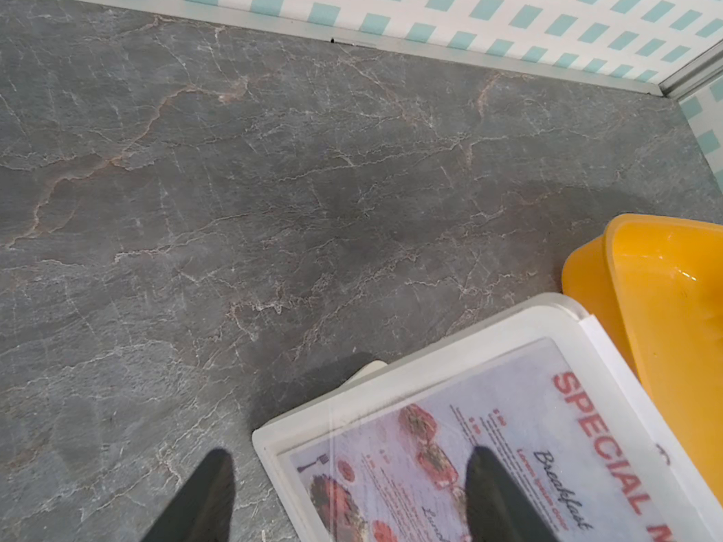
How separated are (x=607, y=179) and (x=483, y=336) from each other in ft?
1.55

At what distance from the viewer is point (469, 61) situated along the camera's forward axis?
0.53 metres

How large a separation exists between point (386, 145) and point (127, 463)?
30.1 centimetres

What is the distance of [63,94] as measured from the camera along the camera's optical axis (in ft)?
1.00

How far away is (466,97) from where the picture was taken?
48.7 cm

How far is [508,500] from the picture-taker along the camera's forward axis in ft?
0.28

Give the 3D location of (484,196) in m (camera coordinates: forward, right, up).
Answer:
(0.454, 0.120, 0.071)

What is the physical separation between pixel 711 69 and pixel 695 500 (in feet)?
2.50

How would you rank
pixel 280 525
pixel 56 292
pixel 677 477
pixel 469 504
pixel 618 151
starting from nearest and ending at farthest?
pixel 469 504
pixel 677 477
pixel 56 292
pixel 280 525
pixel 618 151

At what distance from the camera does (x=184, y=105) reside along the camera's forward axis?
34.1 centimetres

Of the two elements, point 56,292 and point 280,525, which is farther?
point 280,525

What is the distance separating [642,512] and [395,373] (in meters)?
0.09

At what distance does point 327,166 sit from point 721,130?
2.165 ft

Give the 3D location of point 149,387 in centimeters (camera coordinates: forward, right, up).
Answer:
(28.3, -12.8, -6.4)

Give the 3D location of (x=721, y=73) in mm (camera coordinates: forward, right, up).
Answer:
(681, 538, 279)

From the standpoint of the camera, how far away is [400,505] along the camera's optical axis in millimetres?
225

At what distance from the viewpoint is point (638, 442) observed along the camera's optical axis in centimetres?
15.1

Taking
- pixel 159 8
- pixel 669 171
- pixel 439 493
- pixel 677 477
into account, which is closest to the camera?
pixel 677 477

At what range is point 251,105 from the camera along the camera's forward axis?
1.206 feet

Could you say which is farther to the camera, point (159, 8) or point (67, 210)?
point (159, 8)

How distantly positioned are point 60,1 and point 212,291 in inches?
9.37

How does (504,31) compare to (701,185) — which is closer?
(504,31)

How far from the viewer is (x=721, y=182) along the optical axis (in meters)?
0.70
